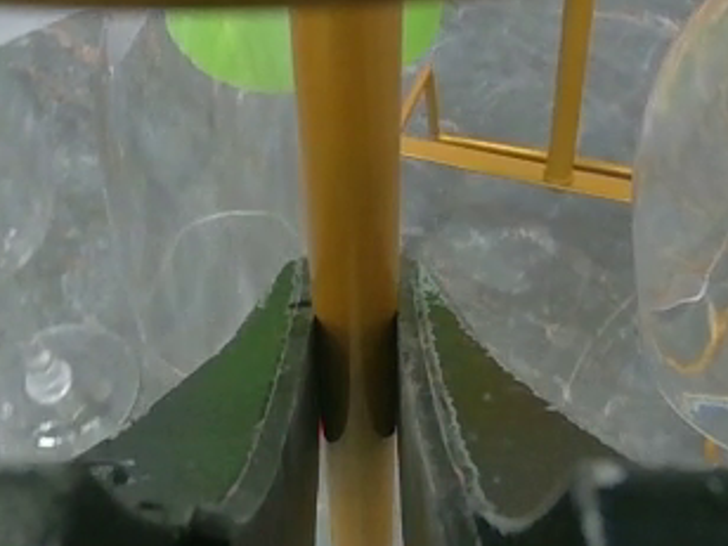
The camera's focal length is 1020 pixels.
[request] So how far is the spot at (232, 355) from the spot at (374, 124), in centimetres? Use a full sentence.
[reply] distance from the spot at (232, 355) to the spot at (374, 124) is roughly 2.8 cm
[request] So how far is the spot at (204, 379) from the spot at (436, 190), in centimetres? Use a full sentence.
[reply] distance from the spot at (204, 379) to the spot at (436, 190) is roughly 38.8 cm
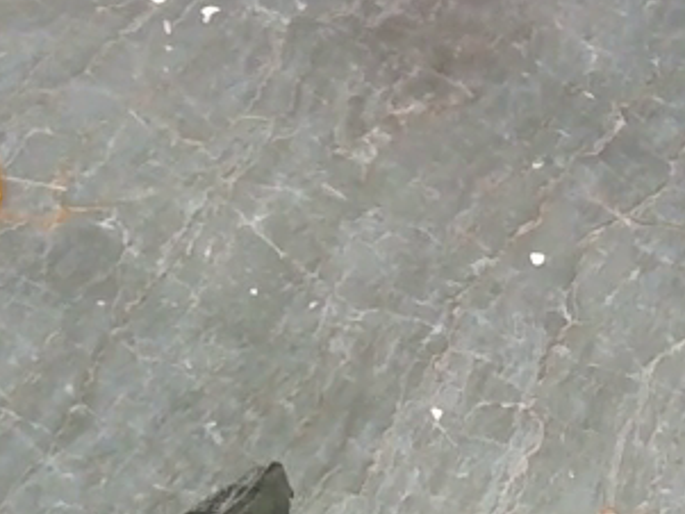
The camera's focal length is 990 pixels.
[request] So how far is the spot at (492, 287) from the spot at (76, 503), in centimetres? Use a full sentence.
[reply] distance from the spot at (492, 287) to the spot at (76, 503) is roughly 20.4 cm
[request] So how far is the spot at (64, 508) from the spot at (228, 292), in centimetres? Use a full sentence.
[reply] distance from the spot at (64, 508) to the spot at (228, 292) is roughly 11.3 cm
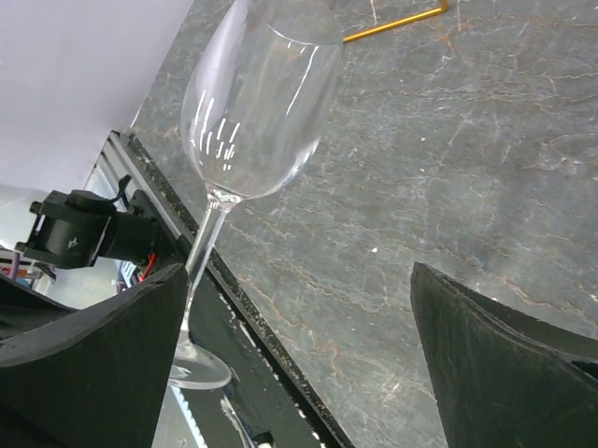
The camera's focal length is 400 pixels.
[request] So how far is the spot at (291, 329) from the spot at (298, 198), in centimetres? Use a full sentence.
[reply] distance from the spot at (291, 329) to the spot at (298, 198) is roughly 12.5 cm
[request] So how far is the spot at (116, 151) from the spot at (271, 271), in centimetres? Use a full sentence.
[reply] distance from the spot at (116, 151) to the spot at (271, 271) is roughly 47.2 cm
